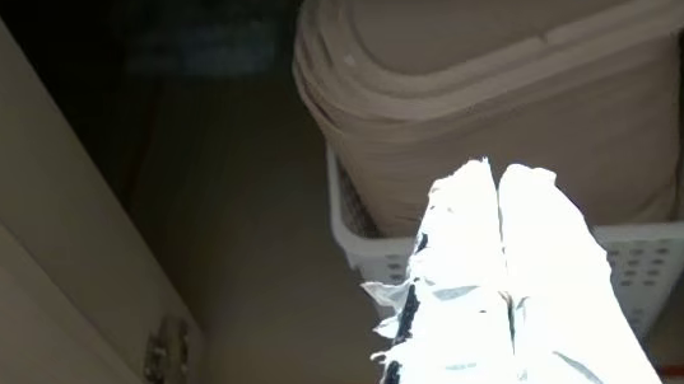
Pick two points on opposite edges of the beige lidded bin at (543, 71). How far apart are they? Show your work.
Actual span ≈ 23.4 cm
Edge pixels: (299, 84), (679, 65)
Apparent span = √((679 − 299)² + (84 − 65)²) = 380 px
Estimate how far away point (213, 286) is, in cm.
74.8
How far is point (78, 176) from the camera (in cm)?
49.7
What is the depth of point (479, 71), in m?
0.447
